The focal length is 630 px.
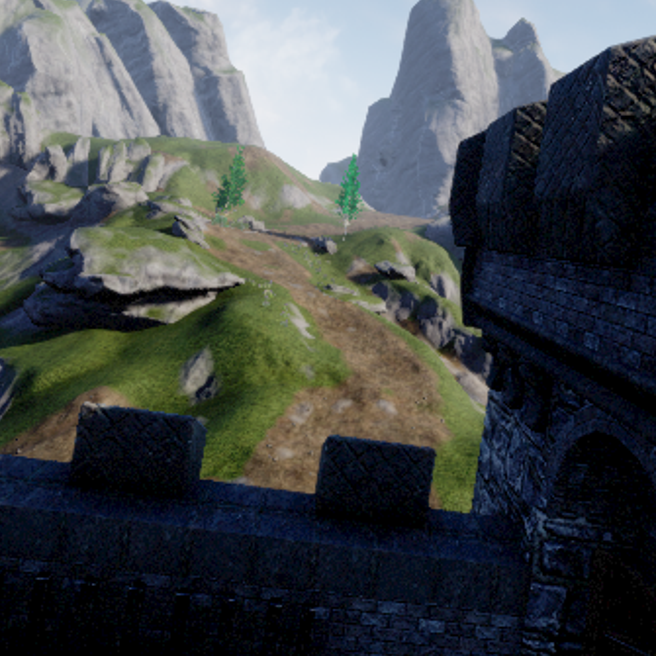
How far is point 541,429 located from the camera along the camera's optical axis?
7.92m

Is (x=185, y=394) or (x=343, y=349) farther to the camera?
(x=343, y=349)

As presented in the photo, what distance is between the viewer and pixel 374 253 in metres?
71.9

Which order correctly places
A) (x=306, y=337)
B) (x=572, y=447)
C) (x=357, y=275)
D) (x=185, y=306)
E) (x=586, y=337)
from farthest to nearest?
(x=357, y=275) → (x=185, y=306) → (x=306, y=337) → (x=572, y=447) → (x=586, y=337)

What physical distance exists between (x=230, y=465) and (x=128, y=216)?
42222mm

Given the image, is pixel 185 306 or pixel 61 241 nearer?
pixel 185 306

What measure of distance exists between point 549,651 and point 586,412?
2985 mm

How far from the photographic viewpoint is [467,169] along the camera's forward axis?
1029 centimetres

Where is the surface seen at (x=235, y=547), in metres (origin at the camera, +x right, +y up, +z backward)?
(-0.99, -2.37, -7.62)

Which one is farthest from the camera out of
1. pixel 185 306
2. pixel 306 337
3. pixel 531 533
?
pixel 185 306

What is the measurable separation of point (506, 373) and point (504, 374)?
9cm

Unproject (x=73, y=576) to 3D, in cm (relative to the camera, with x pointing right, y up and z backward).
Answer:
(-275, -263, -767)

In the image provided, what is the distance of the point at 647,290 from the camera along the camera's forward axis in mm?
4831

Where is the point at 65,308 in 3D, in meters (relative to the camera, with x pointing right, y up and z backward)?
(-20.09, 1.85, -50.31)

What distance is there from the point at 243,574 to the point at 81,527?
1859 mm

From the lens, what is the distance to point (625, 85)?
188 inches

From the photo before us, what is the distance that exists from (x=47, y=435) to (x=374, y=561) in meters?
34.7

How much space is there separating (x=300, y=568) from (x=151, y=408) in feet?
115

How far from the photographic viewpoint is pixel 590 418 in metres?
6.57

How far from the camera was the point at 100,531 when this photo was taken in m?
7.59

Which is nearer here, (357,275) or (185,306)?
(185,306)

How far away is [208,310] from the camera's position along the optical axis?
49.9 meters

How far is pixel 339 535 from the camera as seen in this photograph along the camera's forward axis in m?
7.83
